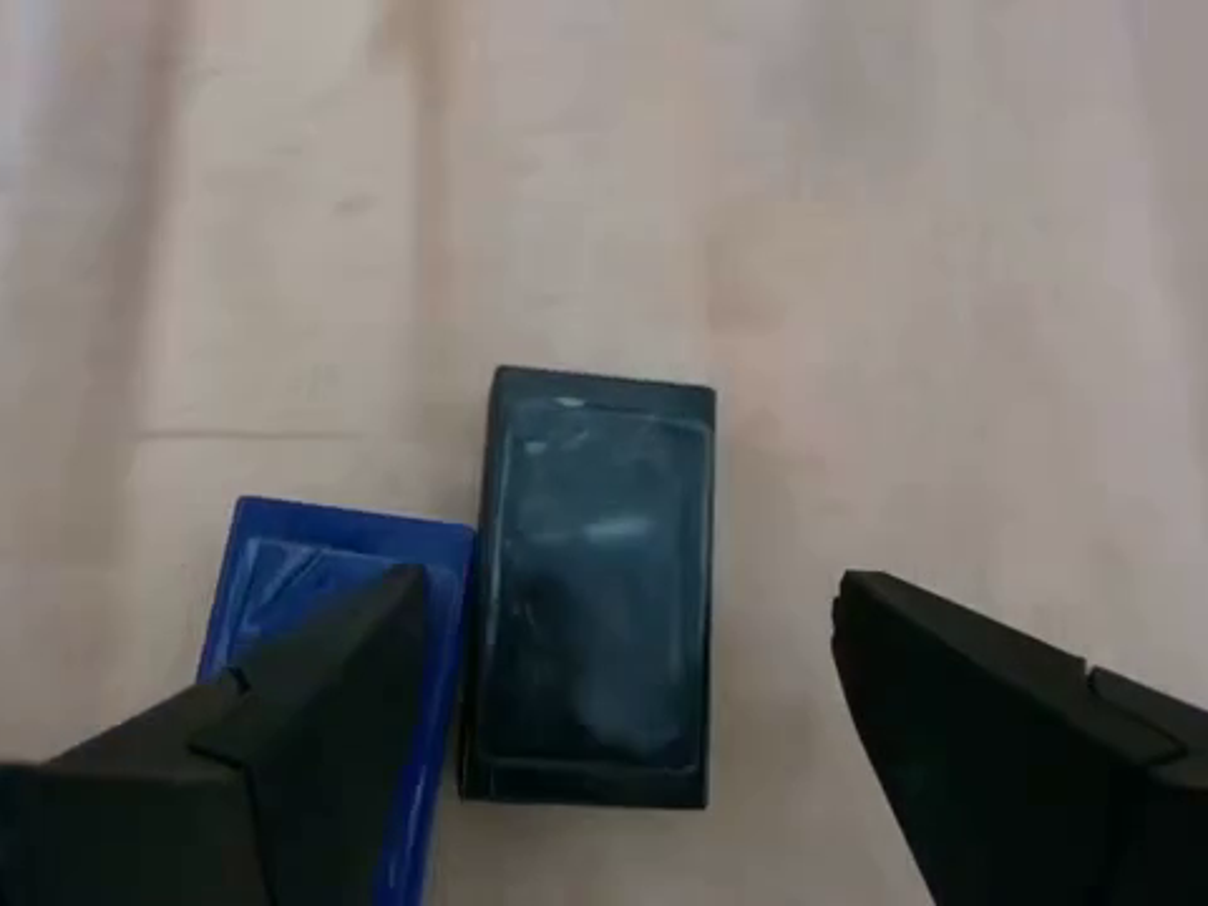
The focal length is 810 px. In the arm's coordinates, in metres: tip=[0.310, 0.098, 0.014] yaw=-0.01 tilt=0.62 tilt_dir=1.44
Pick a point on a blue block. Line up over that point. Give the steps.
Blue block: pixel (305, 552)
Going straight down, the gripper lands at: (625, 592)
Gap right in the image ≈ -0.042 m
Gap up in the image ≈ 0.004 m
Image right, in the arm's axes = (cos(yaw), sin(yaw)) = (cos(-0.01), sin(-0.01)) = (1.000, -0.010)
Image up, in the arm's axes = (-sin(yaw), cos(yaw)) = (0.010, 1.000)
Move = gap right · image right + gap up · image up = -0.042 · (1.000, -0.010) + 0.004 · (0.010, 1.000) = (-0.042, 0.004) m
New position = tip + move = (0.310, 0.098) + (-0.042, 0.004) = (0.268, 0.102) m
Distance to move = √((-0.042)² + 0.004²) = 0.042 m
Lined up before moving (within 0.02 m)? 0.042 ≥ 0.02, so no
